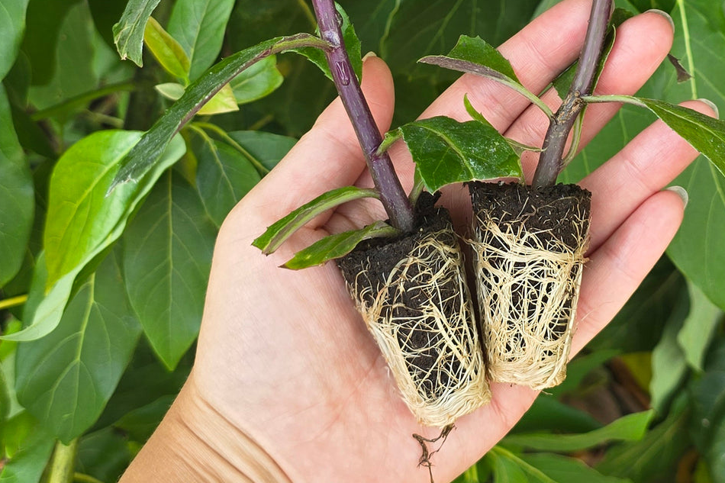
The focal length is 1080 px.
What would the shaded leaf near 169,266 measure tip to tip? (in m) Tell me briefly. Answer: Roughly 0.061 m.
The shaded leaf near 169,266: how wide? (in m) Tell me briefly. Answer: Close to 0.027 m.
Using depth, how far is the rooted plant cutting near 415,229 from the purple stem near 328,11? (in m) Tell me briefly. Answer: Around 0.066 m.
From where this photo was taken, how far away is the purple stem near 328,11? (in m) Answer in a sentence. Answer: It's 0.269 m away.
